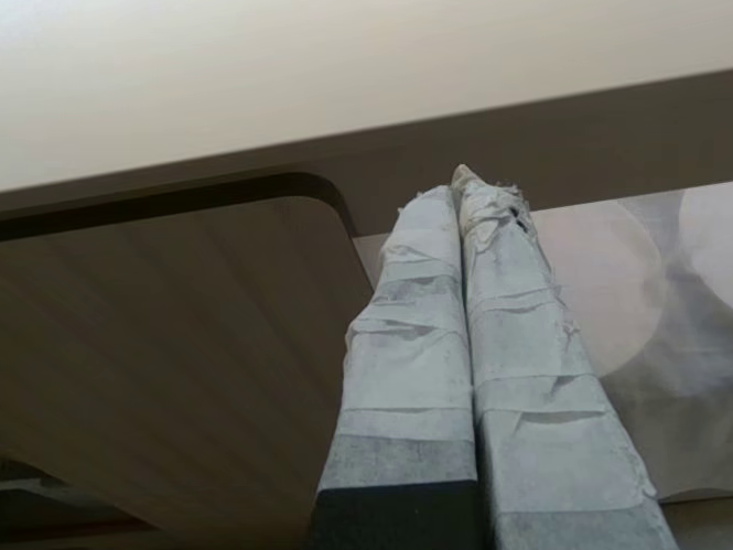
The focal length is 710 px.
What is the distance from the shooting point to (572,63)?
32.4cm

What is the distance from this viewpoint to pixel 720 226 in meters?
0.72

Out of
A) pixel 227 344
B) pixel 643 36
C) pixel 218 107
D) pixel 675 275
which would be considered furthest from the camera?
pixel 675 275

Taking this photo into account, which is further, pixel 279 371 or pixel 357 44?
pixel 279 371

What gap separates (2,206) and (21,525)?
97.8 centimetres

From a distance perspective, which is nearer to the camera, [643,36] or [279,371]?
[643,36]

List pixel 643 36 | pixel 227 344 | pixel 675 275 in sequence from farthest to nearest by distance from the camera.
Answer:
pixel 675 275 > pixel 227 344 > pixel 643 36

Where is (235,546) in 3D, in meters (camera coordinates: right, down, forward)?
(-0.194, 0.404, 1.075)

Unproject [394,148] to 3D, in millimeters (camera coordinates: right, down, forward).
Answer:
(14, -62, 340)

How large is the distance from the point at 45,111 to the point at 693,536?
3.317 ft

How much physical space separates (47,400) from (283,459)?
0.24 meters

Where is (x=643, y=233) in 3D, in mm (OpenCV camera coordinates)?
(300, -45, 745)

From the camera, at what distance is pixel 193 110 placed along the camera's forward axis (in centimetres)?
36.5

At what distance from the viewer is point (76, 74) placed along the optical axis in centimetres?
40.3

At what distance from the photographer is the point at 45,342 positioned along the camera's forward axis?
0.50 meters

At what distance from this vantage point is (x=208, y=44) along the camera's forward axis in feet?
1.29

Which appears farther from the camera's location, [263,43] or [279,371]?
[279,371]

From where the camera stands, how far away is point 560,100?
317mm

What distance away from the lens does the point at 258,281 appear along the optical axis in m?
0.44

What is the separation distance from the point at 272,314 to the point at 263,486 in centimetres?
40.6

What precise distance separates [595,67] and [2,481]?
3.268ft

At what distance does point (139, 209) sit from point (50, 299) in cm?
11.5

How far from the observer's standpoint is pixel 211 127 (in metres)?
0.35
